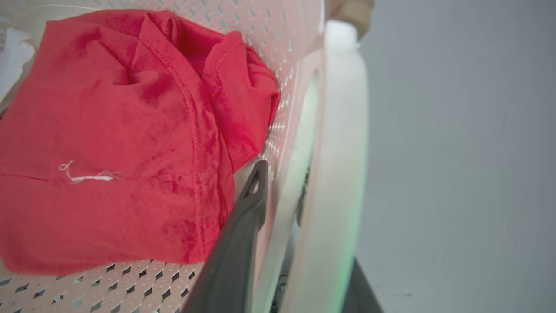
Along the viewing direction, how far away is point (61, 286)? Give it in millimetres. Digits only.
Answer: 142
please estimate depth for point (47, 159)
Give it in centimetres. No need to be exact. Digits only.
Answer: 14
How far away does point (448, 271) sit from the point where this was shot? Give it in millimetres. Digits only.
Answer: 377
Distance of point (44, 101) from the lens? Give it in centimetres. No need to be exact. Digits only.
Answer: 14
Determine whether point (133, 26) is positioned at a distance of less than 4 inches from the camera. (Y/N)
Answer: N
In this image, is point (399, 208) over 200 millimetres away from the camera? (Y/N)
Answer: Y
